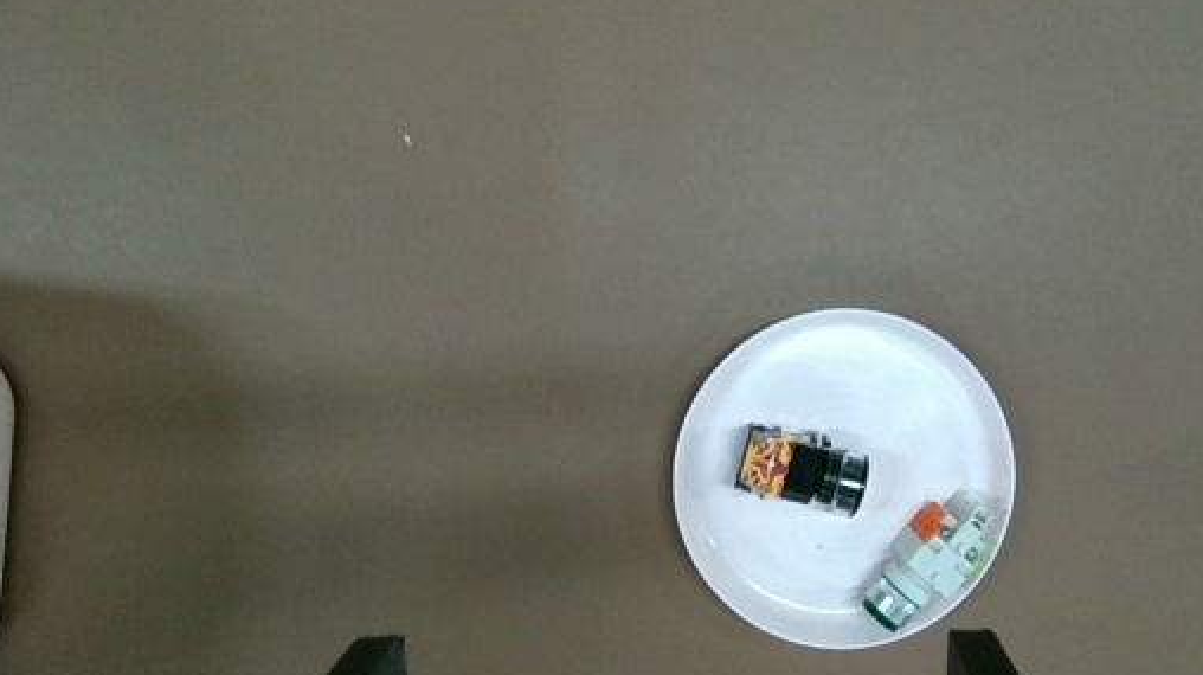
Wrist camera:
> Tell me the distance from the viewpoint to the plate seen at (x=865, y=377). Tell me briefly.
50.0 cm from the camera.
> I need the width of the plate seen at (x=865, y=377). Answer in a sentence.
I'd put it at 18.5 cm.
